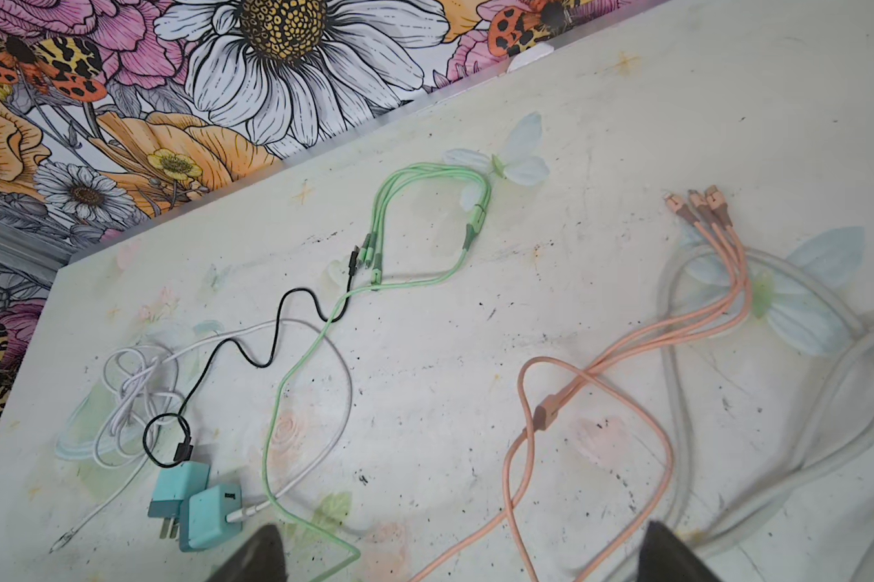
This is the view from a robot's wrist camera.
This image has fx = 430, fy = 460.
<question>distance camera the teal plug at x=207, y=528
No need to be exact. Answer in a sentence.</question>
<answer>The camera is separated from the teal plug at x=207, y=528 by 364 millimeters.</answer>
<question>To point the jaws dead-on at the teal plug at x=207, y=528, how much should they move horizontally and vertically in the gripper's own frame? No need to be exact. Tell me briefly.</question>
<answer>Go 209 millimeters left and 237 millimeters down.</answer>
